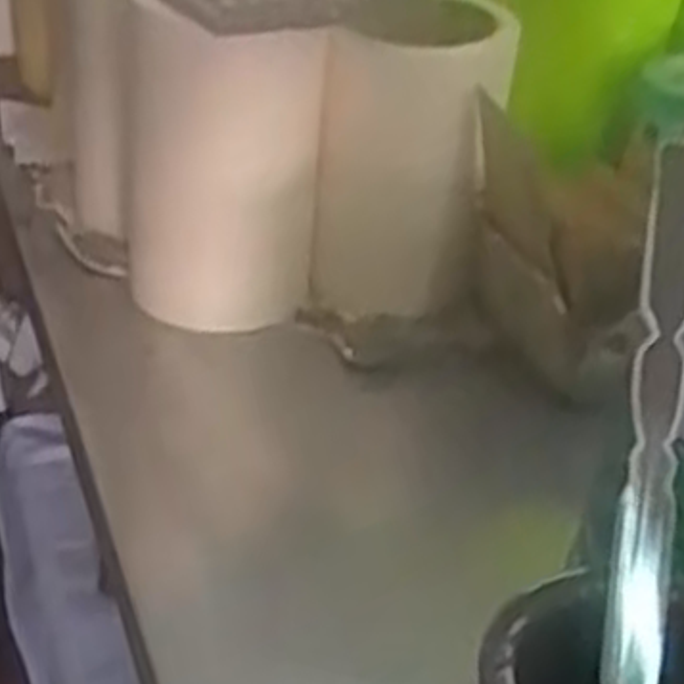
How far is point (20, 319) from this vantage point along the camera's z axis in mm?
985

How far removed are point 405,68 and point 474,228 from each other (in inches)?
4.10

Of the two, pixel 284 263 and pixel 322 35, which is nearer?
pixel 322 35

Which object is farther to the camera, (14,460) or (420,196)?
(14,460)

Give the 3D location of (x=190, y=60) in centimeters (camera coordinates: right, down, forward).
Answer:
(-6.9, -12.8, 60.1)

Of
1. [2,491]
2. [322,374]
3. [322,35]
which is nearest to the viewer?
[322,35]

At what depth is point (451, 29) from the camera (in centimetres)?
65.5

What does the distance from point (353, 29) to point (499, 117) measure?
93 millimetres

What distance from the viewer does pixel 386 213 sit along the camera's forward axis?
0.704m

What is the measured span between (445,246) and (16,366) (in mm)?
437

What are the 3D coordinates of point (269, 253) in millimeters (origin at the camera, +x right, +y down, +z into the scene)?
(-38, -45, 676)

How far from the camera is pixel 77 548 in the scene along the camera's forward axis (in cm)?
98.8

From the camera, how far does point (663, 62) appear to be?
2.277 feet

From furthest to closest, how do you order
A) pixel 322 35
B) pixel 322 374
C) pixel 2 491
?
pixel 2 491 → pixel 322 374 → pixel 322 35

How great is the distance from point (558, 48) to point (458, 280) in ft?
0.433

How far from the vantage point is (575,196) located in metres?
0.602

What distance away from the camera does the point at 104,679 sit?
0.871 meters

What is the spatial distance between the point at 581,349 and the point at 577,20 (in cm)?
16.2

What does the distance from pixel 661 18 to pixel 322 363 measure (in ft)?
0.781

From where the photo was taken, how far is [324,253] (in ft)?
2.345

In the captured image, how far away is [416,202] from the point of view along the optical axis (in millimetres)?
700

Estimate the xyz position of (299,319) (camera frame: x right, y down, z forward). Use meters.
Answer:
(-0.023, -0.012, 0.706)

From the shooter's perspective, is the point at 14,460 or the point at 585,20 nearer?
the point at 585,20
